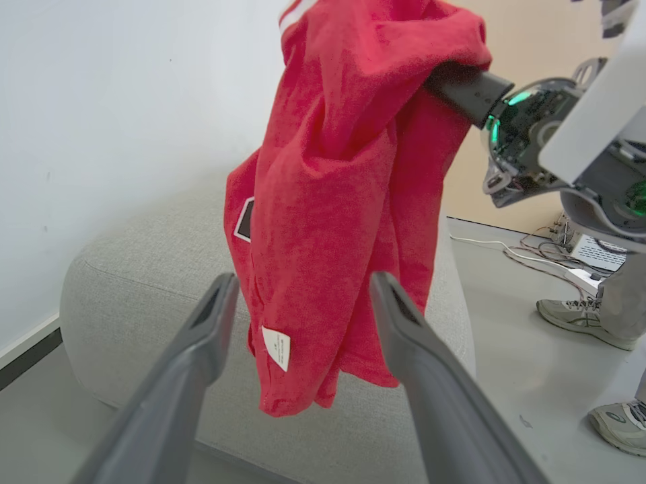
(1) Please identify which of point (x=536, y=332) and point (x=528, y=255) is nearest the camera. Tell me briefly.
Solution: Comparing how far point (x=536, y=332) and point (x=528, y=255) are from the camera, the nearer is point (x=536, y=332).
(2) Please identify which of point (x=209, y=434) and point (x=147, y=106) is nearest the camera. Tell me briefly.
Solution: Comparing how far point (x=209, y=434) and point (x=147, y=106) are from the camera, the nearer is point (x=209, y=434).
(3) Please identify which of point (x=480, y=327) and point (x=115, y=78) is nearest the camera. Tell me briefly.
Solution: Comparing how far point (x=480, y=327) and point (x=115, y=78) are from the camera, the nearer is point (x=115, y=78).
